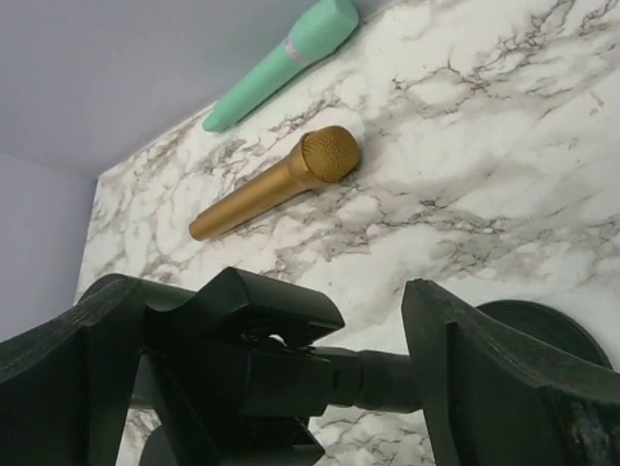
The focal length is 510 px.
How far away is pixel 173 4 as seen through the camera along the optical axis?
1.624 feet

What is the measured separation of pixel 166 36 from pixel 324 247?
0.979 ft

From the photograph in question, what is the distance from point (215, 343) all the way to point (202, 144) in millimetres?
551

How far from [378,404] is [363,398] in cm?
1.1

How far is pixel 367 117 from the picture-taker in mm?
445

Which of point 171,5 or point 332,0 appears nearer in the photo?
point 332,0

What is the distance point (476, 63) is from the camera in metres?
0.38

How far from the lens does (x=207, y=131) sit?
0.61 metres

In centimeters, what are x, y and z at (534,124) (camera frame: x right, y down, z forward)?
(14.8, -7.2, 33.3)

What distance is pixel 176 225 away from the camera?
643 mm

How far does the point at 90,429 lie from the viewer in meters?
0.10

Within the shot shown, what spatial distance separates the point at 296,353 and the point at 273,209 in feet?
1.23

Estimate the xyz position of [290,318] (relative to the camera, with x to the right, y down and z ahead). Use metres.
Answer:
(-0.005, 0.023, 0.136)

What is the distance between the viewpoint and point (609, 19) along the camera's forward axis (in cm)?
31.5

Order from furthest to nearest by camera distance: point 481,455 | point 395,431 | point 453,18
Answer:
point 453,18, point 395,431, point 481,455

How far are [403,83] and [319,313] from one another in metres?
0.33

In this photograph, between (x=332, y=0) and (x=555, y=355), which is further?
(x=332, y=0)

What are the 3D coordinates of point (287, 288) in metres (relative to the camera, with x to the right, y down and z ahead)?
(-0.006, 0.016, 0.142)

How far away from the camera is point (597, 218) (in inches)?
11.48

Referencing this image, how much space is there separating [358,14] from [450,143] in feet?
0.62

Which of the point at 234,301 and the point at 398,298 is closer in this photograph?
the point at 234,301

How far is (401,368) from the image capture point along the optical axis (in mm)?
211

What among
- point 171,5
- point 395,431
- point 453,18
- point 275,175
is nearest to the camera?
point 395,431
